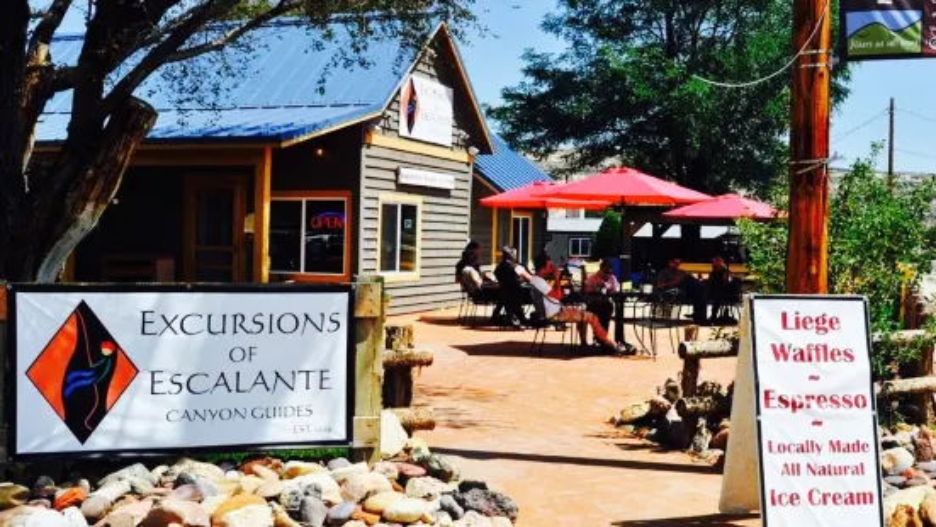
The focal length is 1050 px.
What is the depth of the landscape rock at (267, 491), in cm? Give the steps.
Edges: (255, 490), (283, 489)
Real size: about 14.4 cm
Size in pixels = sqrt((283 - 255)^2 + (490 - 489)^2) = 28 px
Depth = focal length * real size / size in pixels = 1050 * 14.4 / 28 = 540.0 cm
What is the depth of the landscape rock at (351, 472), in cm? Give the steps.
Edges: (331, 476), (368, 465)
Real size: about 21.3 cm
Size in pixels = sqrt((368 - 331)^2 + (476 - 465)^2) = 39 px
Depth = focal length * real size / size in pixels = 1050 * 21.3 / 39 = 573.5 cm
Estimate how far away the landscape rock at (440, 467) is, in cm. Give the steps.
Edges: (422, 460), (458, 474)
Real size: about 23.2 cm
Size in pixels = sqrt((458 - 422)^2 + (474 - 460)^2) = 39 px
Depth = focal length * real size / size in pixels = 1050 * 23.2 / 39 = 624.6 cm
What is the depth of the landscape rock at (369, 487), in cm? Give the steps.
Edges: (341, 496), (389, 480)
Real size: about 26.8 cm
Size in pixels = sqrt((389 - 341)^2 + (496 - 480)^2) = 51 px
Depth = focal length * real size / size in pixels = 1050 * 26.8 / 51 = 551.8 cm
